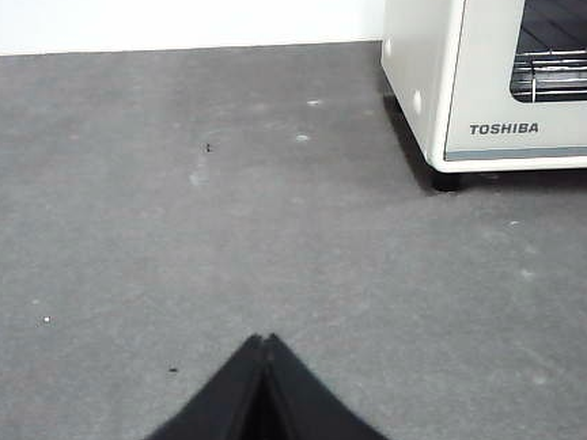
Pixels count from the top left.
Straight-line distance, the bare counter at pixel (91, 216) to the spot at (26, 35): 15.6 inches.
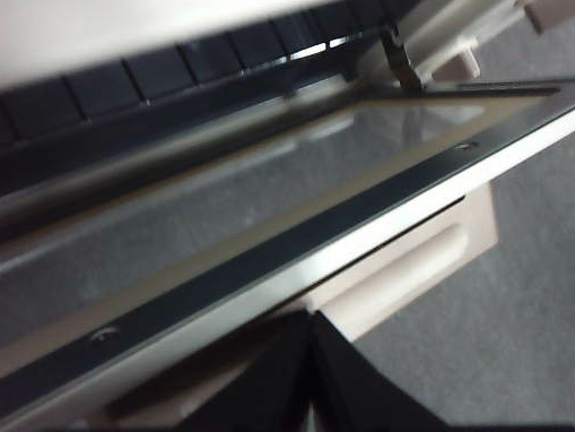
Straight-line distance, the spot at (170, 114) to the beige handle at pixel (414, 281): 6.5 inches.
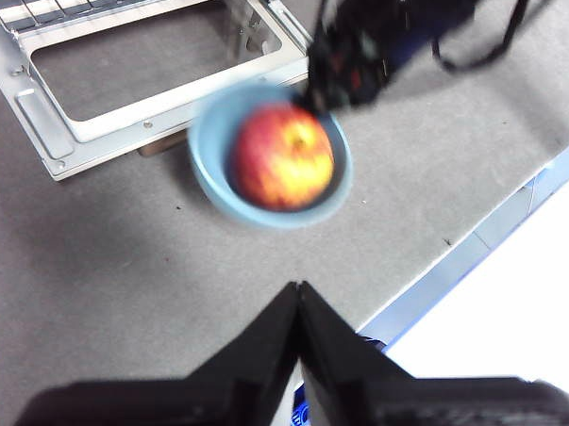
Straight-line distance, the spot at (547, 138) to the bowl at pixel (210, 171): 18.0 inches.
